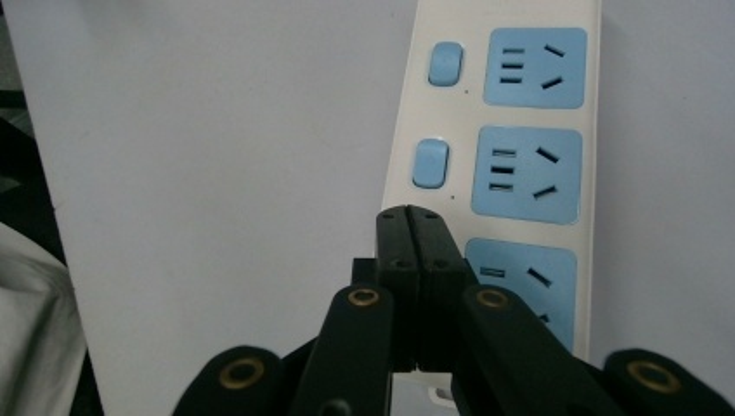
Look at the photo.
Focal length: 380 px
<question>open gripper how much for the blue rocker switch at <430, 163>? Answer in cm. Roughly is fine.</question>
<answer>1</answer>
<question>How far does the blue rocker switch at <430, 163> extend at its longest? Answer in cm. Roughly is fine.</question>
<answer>2</answer>
